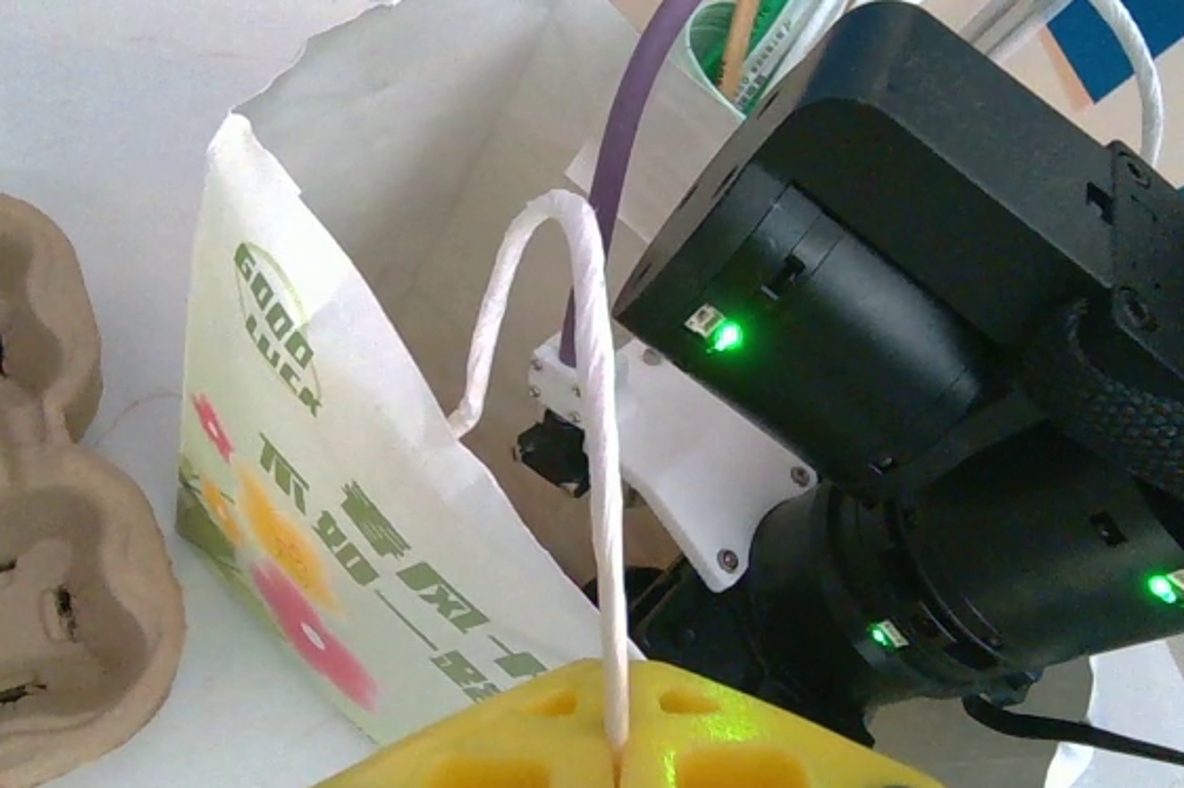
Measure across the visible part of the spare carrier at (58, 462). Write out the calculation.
Physical size: about 19.4 cm
Edge pixels: (58, 230), (58, 776)
Size in pixels = 776 - 230 = 546 px
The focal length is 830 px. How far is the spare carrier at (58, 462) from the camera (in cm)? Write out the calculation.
Depth = focal length * physical size / size in pixels = 830 * 19.4 / 546 = 29.5 cm
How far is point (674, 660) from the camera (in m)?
0.201
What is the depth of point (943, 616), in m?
0.168
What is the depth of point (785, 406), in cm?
14.2
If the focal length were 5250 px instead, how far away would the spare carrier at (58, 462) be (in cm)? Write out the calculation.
Depth = focal length * physical size / size in pixels = 5250 * 19.4 / 546 = 186.5 cm
